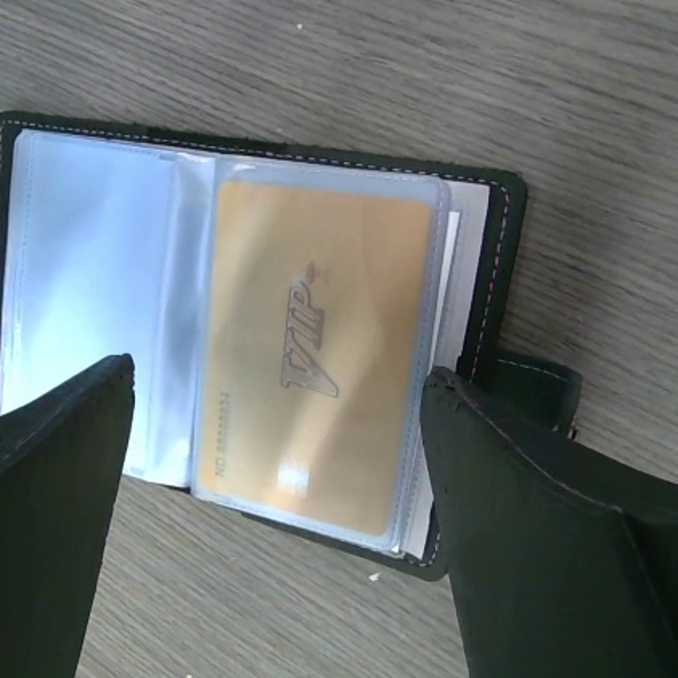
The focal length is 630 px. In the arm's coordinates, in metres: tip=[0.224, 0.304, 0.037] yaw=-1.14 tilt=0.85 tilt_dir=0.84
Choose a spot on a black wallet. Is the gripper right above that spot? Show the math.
Black wallet: pixel (285, 286)
Going straight down, the gripper lands at: (294, 368)
Gap right in the picture ≈ -0.002 m
Gap up in the picture ≈ 0.021 m
Picture right, in the arm's axes = (cos(yaw), sin(yaw)) = (cos(-1.14), sin(-1.14)) = (0.418, -0.909)
Picture up, in the arm's axes = (-sin(yaw), cos(yaw)) = (0.909, 0.418)
Move = gap right × picture right + gap up × picture up = -0.002 × (0.418, -0.909) + 0.021 × (0.909, 0.418) = (0.018, 0.011) m
New position = tip + move = (0.224, 0.304) + (0.018, 0.011) = (0.242, 0.315) m
Distance to move = √(0.018² + 0.011²) = 0.021 m
Lined up (within 0.02 m)? 0.021 ≥ 0.02, so no
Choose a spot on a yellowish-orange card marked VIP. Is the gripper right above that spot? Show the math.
Yellowish-orange card marked VIP: pixel (317, 270)
Going straight down, the gripper lands at: (294, 368)
Gap right in the picture ≈ 0.006 m
Gap up in the picture ≈ 0.025 m
Picture right, in the arm's axes = (cos(yaw), sin(yaw)) = (cos(-1.14), sin(-1.14)) = (0.418, -0.909)
Picture up, in the arm's axes = (-sin(yaw), cos(yaw)) = (0.909, 0.418)
Move = gap right × picture right + gap up × picture up = 0.006 × (0.418, -0.909) + 0.025 × (0.909, 0.418) = (0.025, 0.005) m
New position = tip + move = (0.224, 0.304) + (0.025, 0.005) = (0.249, 0.309) m
Distance to move = √(0.025² + 0.005²) = 0.025 m
Lined up (within 0.02 m)? 0.025 ≥ 0.02, so no
